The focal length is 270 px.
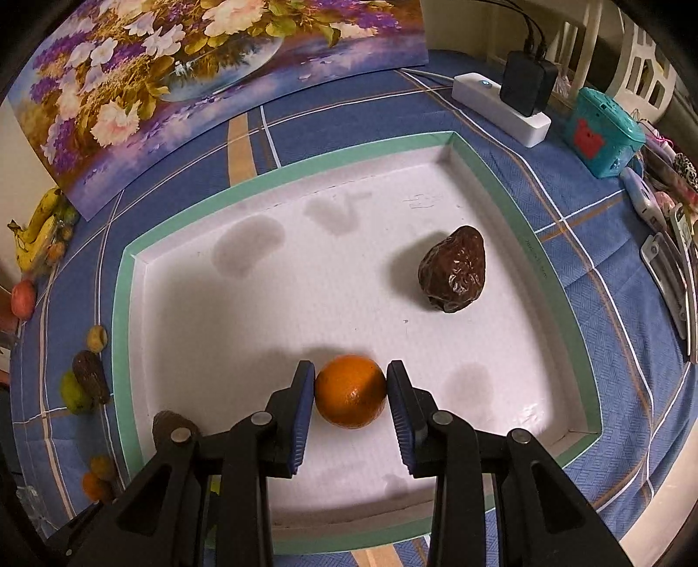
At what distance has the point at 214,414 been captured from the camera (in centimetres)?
14.2

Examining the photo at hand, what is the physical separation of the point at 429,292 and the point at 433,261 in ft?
0.051

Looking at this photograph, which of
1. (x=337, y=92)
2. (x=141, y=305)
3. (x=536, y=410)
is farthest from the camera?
(x=337, y=92)

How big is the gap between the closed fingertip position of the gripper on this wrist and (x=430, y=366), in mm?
45

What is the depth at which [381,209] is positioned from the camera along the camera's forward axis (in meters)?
0.176

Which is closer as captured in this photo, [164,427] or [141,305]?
[164,427]

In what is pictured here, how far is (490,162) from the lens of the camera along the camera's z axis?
18.0 centimetres

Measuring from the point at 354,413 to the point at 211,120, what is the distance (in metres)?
0.361

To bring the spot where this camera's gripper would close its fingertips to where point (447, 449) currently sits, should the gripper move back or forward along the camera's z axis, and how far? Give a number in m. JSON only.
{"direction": "back", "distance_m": 0.066}

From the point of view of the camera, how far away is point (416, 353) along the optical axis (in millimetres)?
141

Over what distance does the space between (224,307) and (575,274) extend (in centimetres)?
25.1

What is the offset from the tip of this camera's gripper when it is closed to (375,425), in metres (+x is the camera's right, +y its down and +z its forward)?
(0.013, 0.030, 0.002)

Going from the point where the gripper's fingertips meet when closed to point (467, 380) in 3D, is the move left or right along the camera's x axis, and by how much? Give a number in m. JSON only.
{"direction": "right", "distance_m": 0.064}

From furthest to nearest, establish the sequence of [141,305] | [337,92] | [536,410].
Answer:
[337,92] → [141,305] → [536,410]

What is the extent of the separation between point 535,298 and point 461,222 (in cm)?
7.1

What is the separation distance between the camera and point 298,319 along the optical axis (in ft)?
0.514

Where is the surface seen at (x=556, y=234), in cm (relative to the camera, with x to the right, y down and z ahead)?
(15.9, -5.0, 15.5)

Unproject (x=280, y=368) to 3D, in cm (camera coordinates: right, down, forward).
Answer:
(-3.9, 4.0, 14.8)

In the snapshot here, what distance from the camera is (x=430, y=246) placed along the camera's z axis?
0.162 m

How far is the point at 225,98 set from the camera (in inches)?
9.32

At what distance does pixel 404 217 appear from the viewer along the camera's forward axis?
0.563ft

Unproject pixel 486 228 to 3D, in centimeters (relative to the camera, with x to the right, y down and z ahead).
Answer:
(9.4, -4.9, 16.1)

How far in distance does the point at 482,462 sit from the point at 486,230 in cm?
14.7

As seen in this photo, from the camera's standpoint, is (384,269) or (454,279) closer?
(454,279)

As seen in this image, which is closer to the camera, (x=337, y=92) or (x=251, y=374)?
(x=251, y=374)

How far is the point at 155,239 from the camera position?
174 millimetres

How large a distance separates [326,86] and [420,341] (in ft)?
1.060
